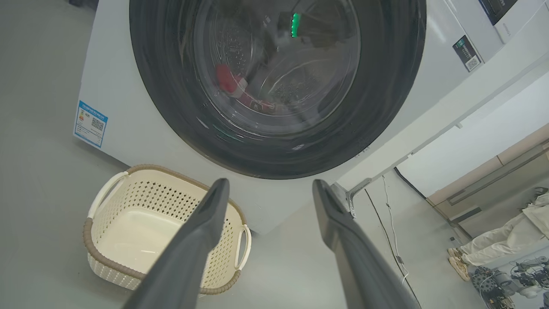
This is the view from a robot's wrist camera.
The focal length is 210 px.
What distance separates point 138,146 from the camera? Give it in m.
0.488
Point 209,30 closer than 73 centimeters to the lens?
Yep.
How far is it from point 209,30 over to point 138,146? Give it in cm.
31.5
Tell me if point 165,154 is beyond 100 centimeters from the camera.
Nope.
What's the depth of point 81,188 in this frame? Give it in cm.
43.6
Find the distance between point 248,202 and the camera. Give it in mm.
569
